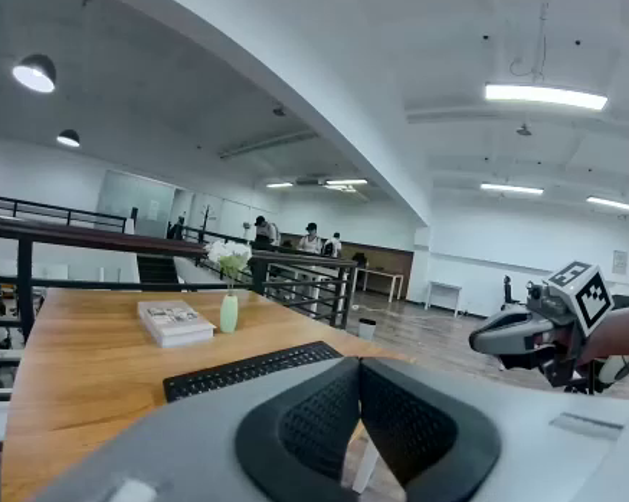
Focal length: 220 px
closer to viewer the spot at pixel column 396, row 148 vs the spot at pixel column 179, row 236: The spot at pixel column 396, row 148.
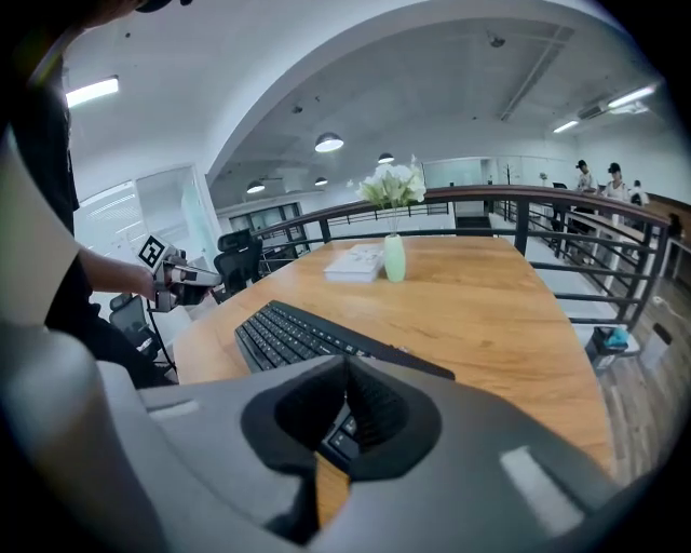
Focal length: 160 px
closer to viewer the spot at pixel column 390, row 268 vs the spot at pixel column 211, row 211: The spot at pixel column 390, row 268.
